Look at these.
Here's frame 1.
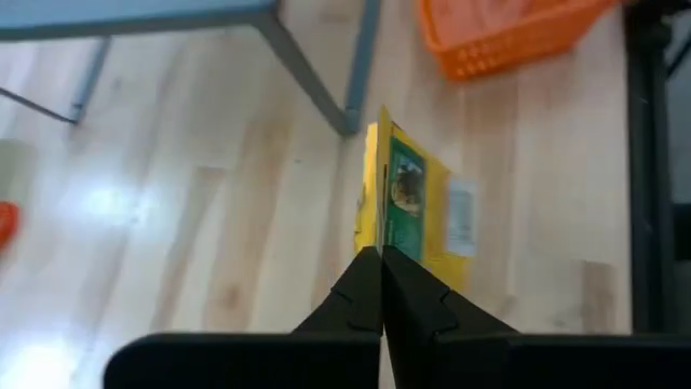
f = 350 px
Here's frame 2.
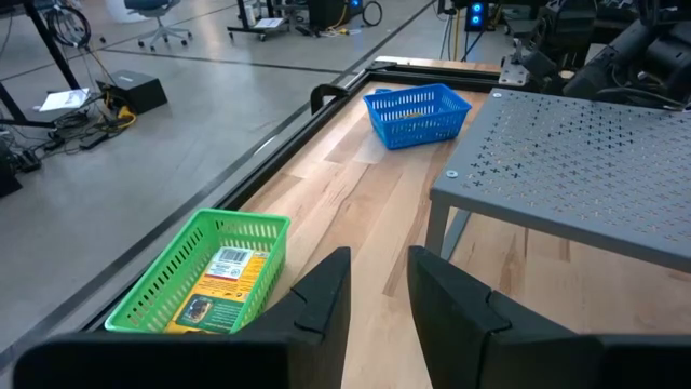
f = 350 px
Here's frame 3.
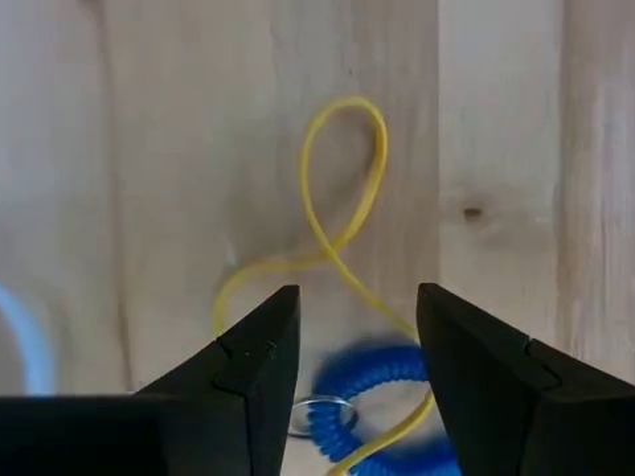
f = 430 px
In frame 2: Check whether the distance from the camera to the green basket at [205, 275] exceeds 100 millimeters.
Yes.

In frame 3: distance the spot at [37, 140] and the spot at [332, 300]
My estimate is 94 millimeters.

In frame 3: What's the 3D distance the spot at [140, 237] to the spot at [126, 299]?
Just about 19 millimeters.

